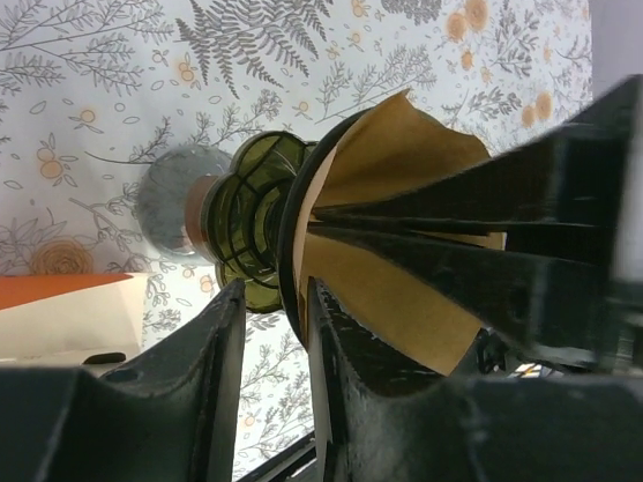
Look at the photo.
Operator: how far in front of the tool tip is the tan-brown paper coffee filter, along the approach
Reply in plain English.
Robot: Around 5.3 centimeters to go.
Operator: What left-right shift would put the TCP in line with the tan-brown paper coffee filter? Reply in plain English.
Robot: About 4.7 centimeters to the right.
